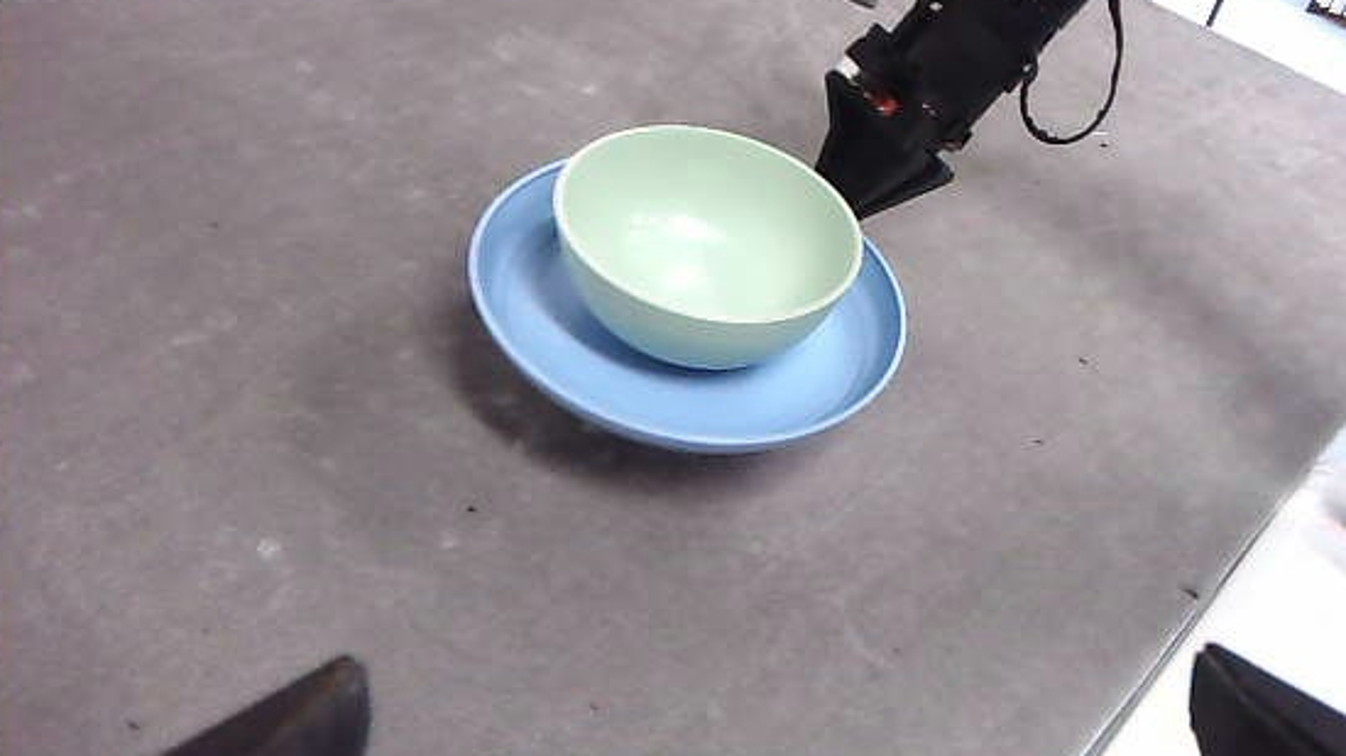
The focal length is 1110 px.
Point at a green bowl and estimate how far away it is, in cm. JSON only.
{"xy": [708, 248], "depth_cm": 56.2}
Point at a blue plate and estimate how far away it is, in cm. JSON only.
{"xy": [762, 407], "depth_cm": 52.2}
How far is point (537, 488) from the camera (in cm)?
49.5
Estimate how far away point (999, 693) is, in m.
0.46
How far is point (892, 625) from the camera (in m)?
0.48
